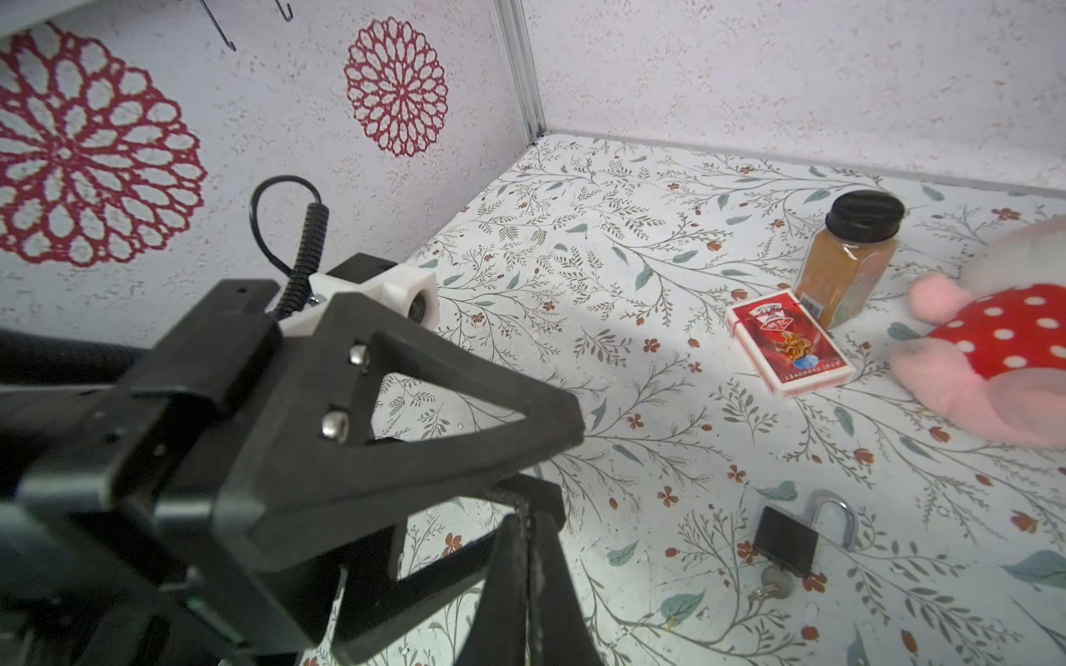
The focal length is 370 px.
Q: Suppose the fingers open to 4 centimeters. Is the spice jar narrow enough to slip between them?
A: nope
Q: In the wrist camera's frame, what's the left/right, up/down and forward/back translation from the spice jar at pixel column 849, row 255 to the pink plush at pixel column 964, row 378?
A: right 3.9 centimeters; down 8.1 centimeters; back 4.1 centimeters
